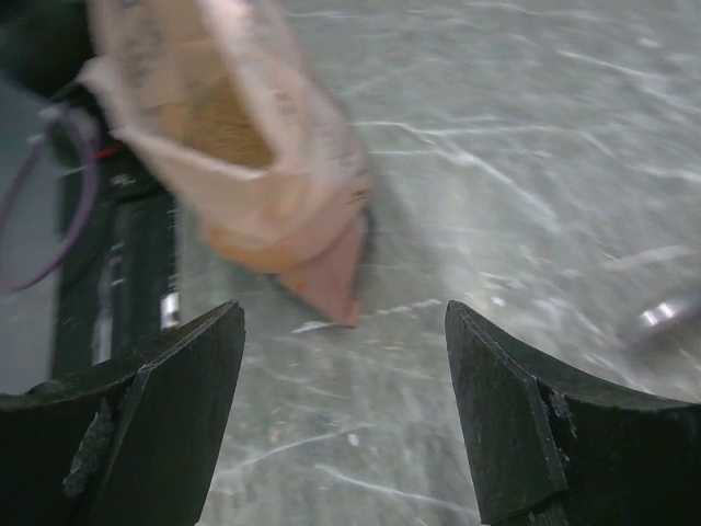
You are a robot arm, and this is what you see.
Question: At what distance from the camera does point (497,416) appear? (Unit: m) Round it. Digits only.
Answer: 0.09

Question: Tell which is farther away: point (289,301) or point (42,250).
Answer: point (42,250)

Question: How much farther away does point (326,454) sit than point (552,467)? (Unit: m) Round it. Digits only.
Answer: 0.23

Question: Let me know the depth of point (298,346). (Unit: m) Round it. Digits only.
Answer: 0.33

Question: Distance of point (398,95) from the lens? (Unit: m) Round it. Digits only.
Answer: 0.39

